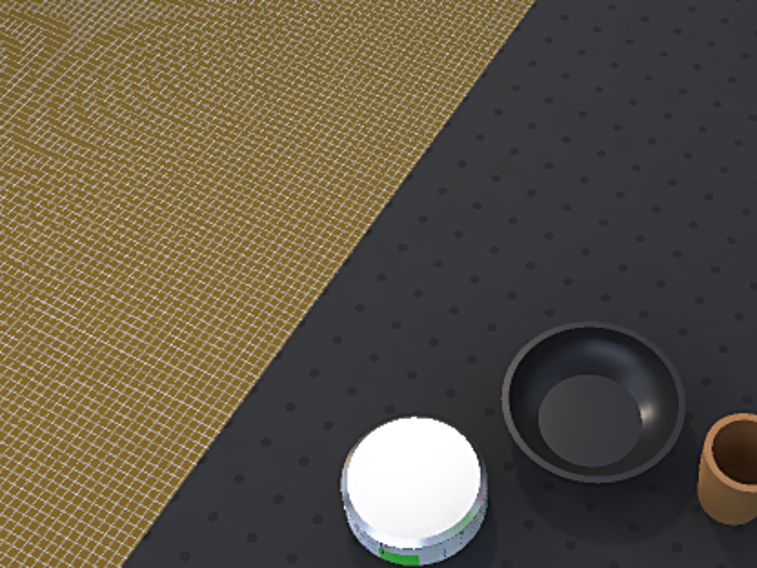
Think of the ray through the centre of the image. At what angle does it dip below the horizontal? 55 deg
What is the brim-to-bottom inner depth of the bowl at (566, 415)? 2.7 centimetres
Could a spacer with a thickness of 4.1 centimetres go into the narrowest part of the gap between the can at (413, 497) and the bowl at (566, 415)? nope
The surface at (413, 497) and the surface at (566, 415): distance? 11.8 centimetres
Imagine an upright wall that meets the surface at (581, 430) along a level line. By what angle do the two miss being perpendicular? 0 deg
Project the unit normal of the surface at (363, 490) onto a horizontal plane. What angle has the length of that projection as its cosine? 90 deg
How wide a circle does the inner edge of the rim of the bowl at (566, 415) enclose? 10.3 centimetres
